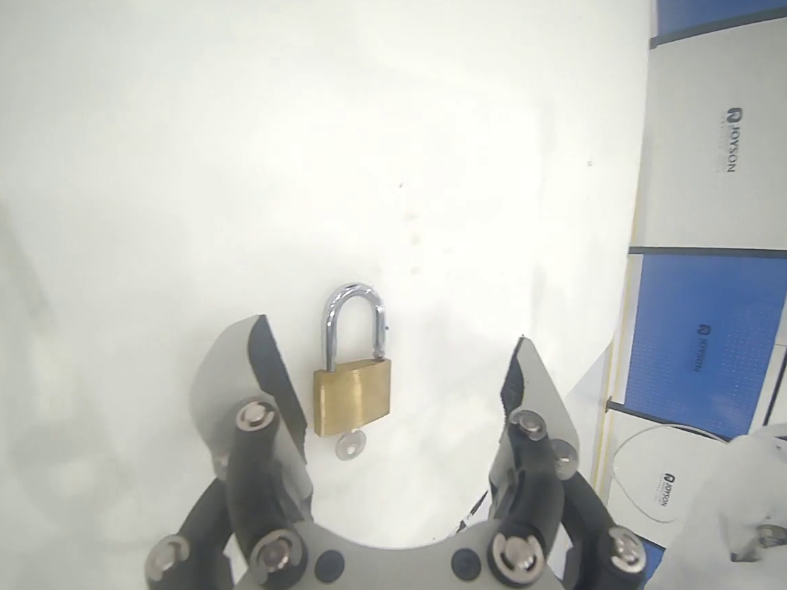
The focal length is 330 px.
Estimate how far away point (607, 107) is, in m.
0.365
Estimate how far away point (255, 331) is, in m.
0.114
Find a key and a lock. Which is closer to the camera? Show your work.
Key: at (347, 447), depth ≈ 19.3 cm
Lock: at (352, 395), depth ≈ 17.0 cm
Compare the depths: 17.0 < 19.3
Answer: lock
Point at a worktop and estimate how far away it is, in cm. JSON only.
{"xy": [190, 151], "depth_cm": 11.0}
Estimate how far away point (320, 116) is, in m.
0.140
